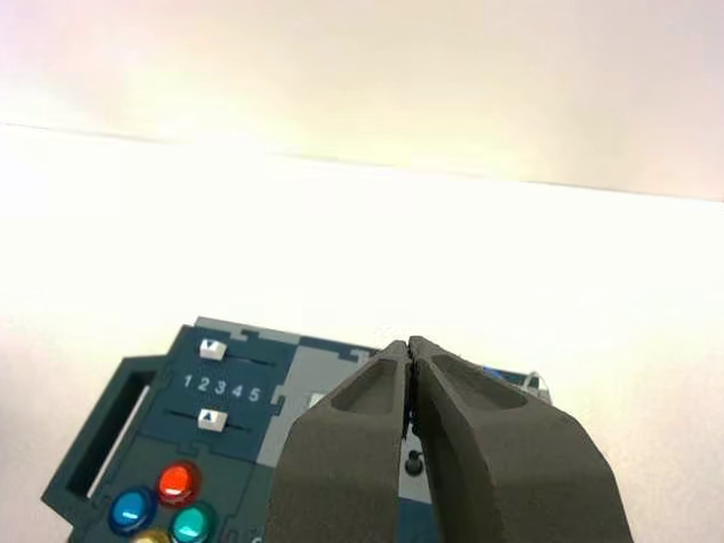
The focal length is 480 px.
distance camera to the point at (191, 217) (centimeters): 62.6
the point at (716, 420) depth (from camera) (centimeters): 41.1
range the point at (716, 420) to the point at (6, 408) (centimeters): 66.9
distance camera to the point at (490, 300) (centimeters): 50.8
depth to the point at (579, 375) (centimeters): 44.8
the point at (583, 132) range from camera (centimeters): 53.9
